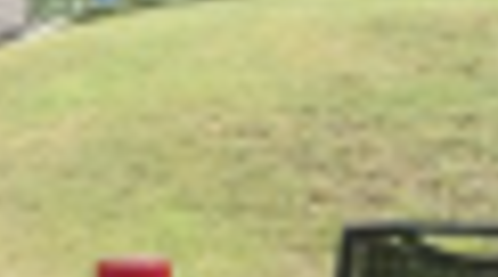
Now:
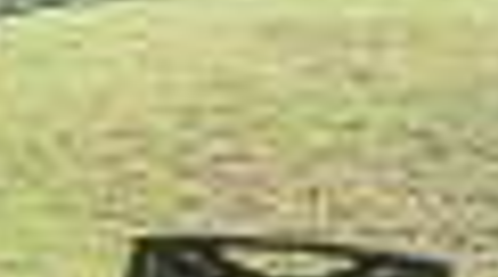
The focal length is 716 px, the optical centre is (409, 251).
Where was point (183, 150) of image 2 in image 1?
[306, 146]
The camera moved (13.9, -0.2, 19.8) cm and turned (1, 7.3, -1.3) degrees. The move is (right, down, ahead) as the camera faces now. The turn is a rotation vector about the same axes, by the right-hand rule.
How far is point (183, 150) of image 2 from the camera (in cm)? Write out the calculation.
In image 1: (306, 146)
Lens distortion: too large to triangulate
Depth by eye ≈ 366.4 cm
